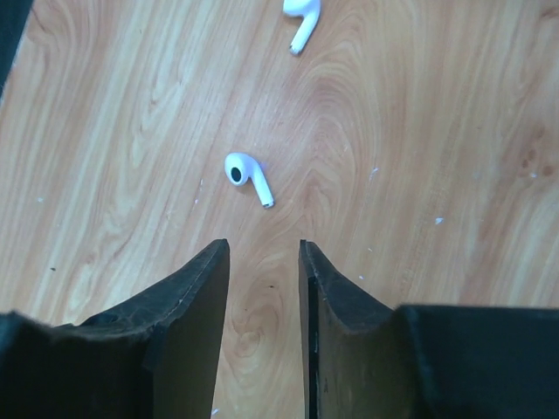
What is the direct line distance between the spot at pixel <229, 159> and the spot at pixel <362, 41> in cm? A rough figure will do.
9
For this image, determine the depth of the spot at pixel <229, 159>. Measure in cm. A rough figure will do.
18
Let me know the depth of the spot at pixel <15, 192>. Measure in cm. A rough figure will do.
19
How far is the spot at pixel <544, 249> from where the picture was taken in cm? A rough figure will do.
18
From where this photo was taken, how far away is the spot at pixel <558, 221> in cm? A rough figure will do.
18
